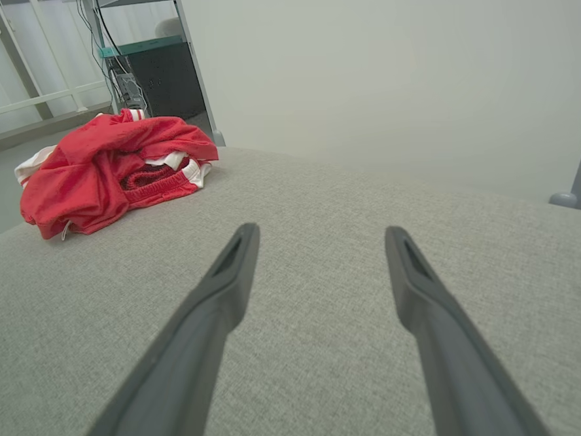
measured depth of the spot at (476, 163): 57.0 centimetres
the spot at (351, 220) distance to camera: 29.4 centimetres
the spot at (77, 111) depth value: 285.8 centimetres
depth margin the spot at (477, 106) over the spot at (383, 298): 31.4 centimetres
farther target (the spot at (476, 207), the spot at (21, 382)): The spot at (476, 207)
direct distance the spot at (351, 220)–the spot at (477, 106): 40.1 centimetres
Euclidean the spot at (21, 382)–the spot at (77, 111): 326.2 centimetres
